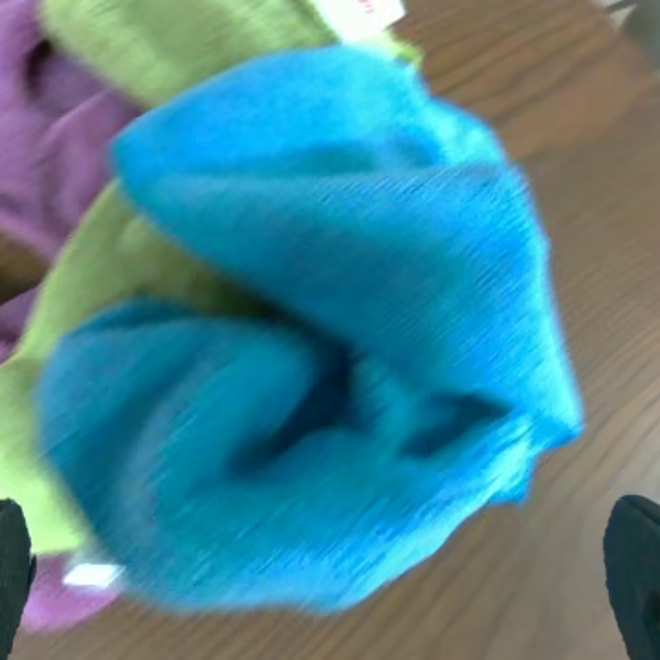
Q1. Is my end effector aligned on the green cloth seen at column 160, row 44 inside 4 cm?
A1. no

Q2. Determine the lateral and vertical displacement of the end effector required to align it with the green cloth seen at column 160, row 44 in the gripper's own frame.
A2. left: 5.1 cm / up: 7.5 cm

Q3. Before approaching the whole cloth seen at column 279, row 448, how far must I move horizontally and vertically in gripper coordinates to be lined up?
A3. left: 0.8 cm / down: 2.6 cm

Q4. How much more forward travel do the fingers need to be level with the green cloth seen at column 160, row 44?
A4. 15.2 cm

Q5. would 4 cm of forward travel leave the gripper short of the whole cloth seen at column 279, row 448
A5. yes

